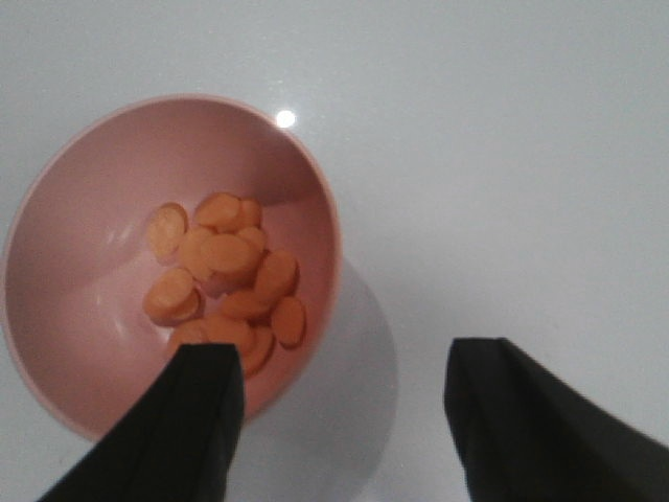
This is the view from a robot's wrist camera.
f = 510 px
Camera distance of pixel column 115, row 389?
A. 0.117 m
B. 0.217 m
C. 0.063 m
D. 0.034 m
B. 0.217 m

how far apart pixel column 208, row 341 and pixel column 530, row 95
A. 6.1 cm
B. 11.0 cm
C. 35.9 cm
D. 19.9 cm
D. 19.9 cm

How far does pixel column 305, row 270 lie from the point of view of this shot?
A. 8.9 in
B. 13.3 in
A. 8.9 in

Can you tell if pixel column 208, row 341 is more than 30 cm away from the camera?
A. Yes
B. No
B. No

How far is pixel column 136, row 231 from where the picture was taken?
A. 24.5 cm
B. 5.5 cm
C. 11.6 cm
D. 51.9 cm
A. 24.5 cm

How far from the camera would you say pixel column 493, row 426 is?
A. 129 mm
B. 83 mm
B. 83 mm

